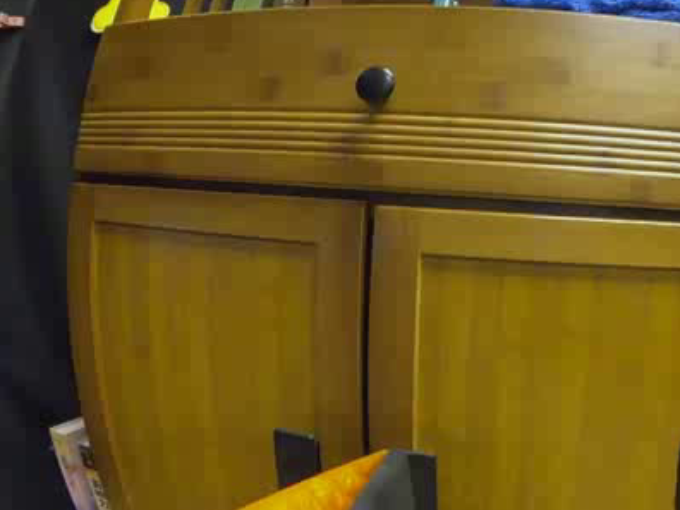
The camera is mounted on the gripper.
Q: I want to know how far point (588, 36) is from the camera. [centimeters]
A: It's about 31.4 cm away.
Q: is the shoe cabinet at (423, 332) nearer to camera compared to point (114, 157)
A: yes
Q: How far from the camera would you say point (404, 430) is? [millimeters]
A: I'd say 368 mm.
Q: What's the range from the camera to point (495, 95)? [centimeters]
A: Roughly 33.6 cm.
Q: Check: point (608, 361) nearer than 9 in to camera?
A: no
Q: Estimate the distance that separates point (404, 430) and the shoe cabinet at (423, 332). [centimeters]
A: About 8.2 cm.
